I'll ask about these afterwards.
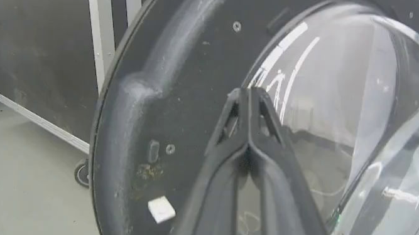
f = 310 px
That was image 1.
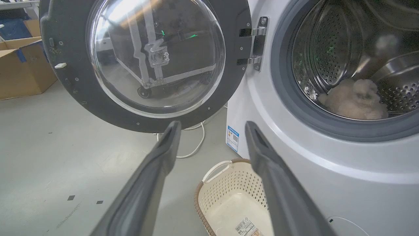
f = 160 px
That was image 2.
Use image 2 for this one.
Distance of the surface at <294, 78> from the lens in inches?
18
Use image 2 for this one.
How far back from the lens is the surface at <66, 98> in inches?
49
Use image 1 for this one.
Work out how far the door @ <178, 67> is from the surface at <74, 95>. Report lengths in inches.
32
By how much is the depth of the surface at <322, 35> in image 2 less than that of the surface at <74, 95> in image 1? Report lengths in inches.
13
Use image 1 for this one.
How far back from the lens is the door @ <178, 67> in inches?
9
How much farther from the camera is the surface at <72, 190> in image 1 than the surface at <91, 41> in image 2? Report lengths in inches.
31
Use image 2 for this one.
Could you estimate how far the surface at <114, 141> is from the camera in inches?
33
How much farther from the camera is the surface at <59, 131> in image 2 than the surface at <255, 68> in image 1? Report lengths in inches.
26
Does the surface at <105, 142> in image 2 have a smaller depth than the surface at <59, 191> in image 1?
Yes
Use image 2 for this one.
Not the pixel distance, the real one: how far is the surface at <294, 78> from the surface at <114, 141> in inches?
34
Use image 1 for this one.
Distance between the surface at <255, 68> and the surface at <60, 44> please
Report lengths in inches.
33
